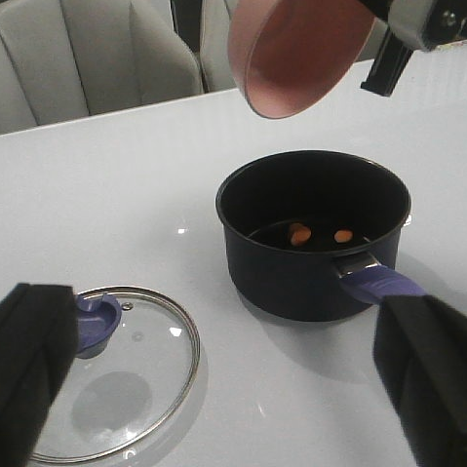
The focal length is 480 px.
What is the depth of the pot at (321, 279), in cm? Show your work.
Actual size ≈ 15.0 cm
Edges: (226, 249), (405, 221)
Size in pixels = √((405 - 226)² + (249 - 221)²) = 181 px
Depth = focal length · actual size / size in pixels = 480 · 15.0 / 181 = 39.8 cm
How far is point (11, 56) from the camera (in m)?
0.998
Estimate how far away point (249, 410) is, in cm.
35.8
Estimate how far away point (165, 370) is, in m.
0.394
